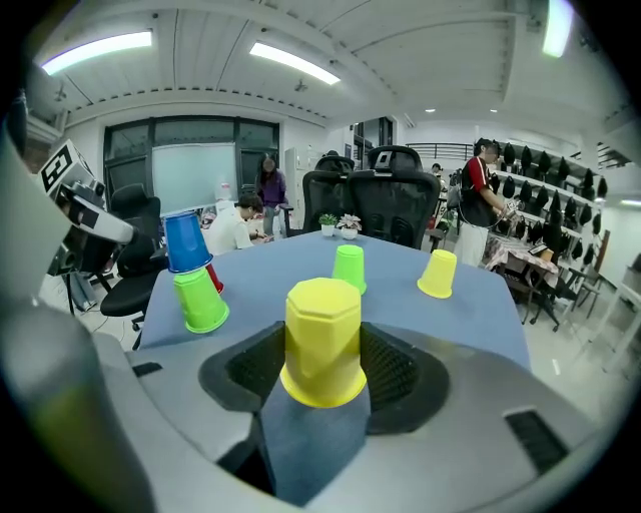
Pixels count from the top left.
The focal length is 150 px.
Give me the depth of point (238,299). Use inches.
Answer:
Approximately 9.8 in.
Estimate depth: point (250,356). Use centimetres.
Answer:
Approximately 6.3 cm.
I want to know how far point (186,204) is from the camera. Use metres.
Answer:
Approximately 2.265 m.
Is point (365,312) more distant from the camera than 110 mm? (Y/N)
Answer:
Y.
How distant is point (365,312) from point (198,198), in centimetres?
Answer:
Approximately 349.0 cm.
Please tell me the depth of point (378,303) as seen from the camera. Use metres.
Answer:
Approximately 0.249 m.
